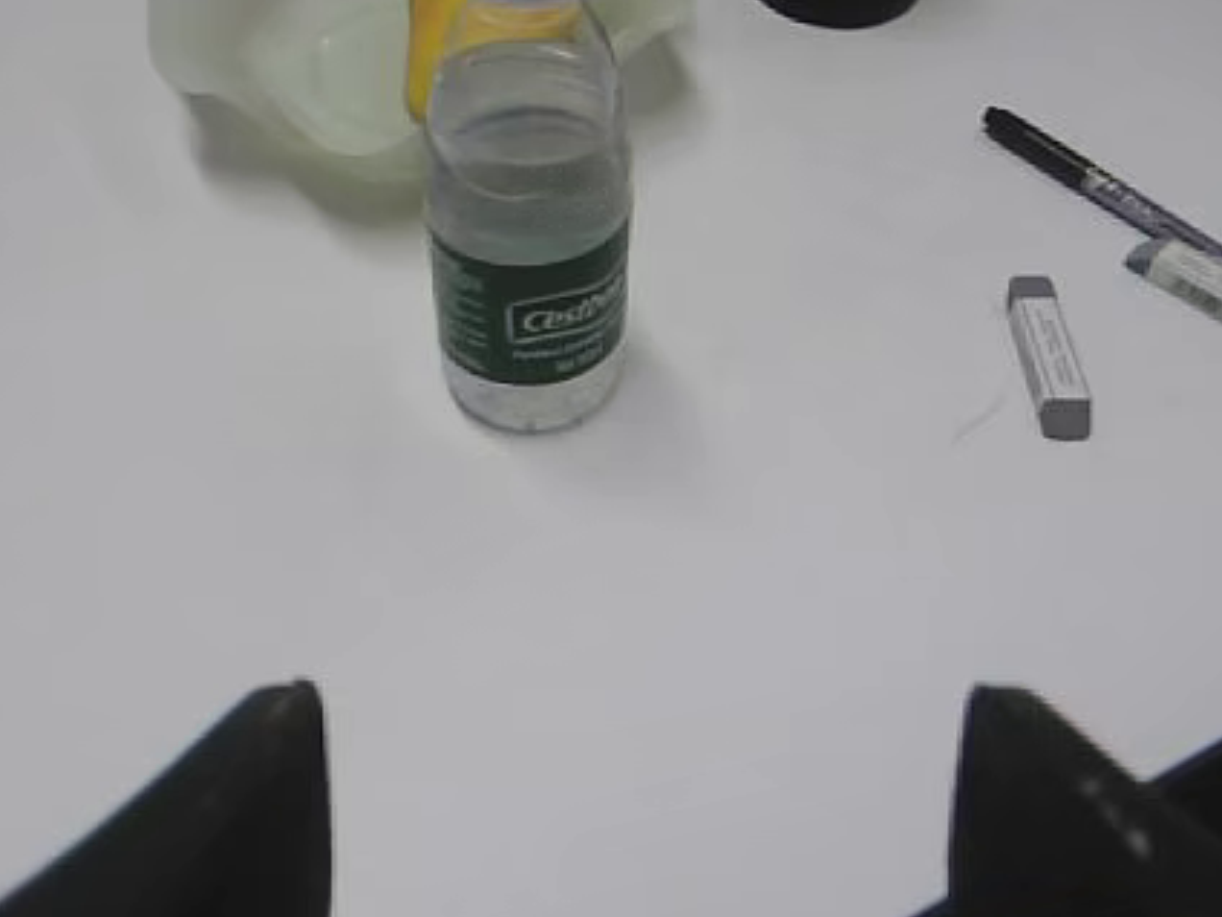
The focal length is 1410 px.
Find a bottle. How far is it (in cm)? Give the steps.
Position in the image: (525, 113)
Edges: (430, 152), (626, 152)
Span in pixels = 626 - 430 = 196 px
Physical span: about 5.3 cm
Distance = focal length * physical span / span in pixels = 1410 * 5.3 / 196 = 38.1 cm
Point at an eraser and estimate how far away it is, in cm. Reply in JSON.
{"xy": [1044, 344], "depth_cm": 48.0}
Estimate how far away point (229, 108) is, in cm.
55.2
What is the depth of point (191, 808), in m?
0.094
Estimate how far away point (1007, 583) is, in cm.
42.1
